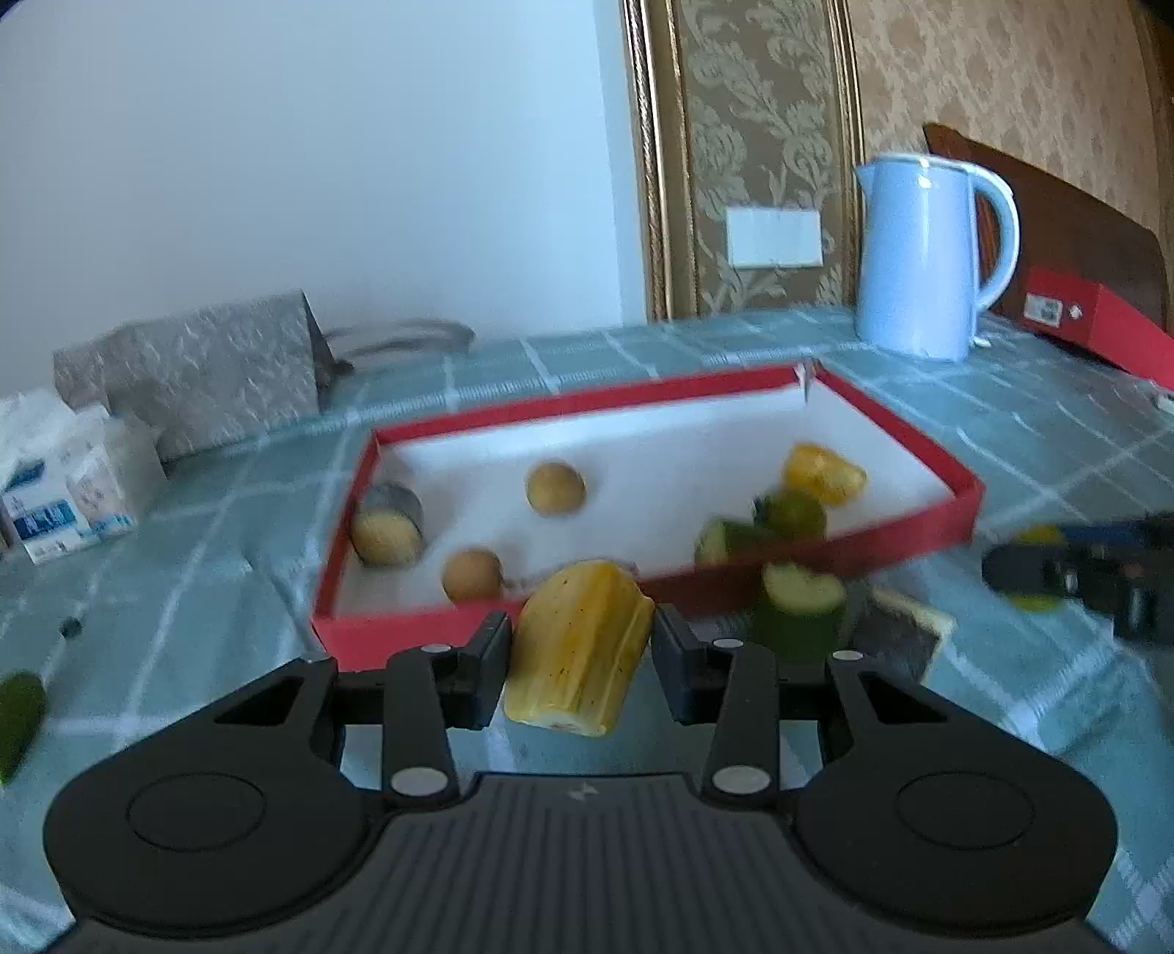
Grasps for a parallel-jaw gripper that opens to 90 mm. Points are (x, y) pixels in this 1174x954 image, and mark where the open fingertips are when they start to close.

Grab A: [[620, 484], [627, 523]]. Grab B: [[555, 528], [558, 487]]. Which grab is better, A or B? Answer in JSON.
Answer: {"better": "B", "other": "misses"}

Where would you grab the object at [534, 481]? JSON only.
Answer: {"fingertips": [[517, 528], [597, 488]]}

